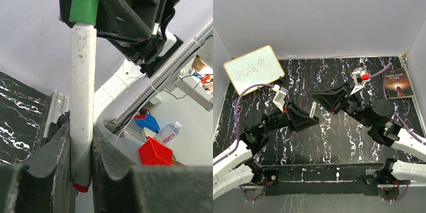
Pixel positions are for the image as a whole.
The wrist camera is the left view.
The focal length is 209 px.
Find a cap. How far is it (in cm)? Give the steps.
Location: (84, 5)
Edges: (72, 2), (98, 6)
Apparent span = sqrt((98 - 72)^2 + (6 - 2)^2) = 26 px
Physical span ≈ 1.3 cm
Distance from the camera = focal length * physical span / apparent span = 209 * 1.3 / 26 = 10.4 cm
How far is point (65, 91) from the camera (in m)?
0.81
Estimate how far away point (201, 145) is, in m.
2.45
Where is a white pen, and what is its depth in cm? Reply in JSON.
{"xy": [82, 96], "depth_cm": 10.7}
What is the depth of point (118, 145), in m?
0.82
